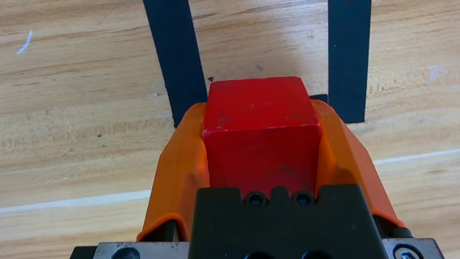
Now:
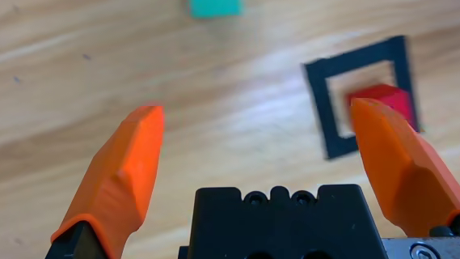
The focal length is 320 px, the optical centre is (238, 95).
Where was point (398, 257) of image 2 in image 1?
on the gripper
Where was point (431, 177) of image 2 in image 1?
on the gripper
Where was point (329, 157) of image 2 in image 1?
hidden
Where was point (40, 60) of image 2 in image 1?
out of view
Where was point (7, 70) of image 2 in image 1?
out of view
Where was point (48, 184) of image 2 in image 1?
out of view
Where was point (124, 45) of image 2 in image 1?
out of view
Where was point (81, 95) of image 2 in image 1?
out of view
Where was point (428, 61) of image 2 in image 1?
out of view
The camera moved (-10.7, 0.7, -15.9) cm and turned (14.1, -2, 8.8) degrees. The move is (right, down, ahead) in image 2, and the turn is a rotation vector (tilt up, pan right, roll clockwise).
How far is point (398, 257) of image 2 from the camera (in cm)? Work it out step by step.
Match in image 1: it moves with the camera, so can't triangulate
Depth ≈ 6.8 cm
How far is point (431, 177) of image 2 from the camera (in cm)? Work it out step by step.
Match in image 1: it moves with the camera, so can't triangulate
Depth ≈ 9.0 cm
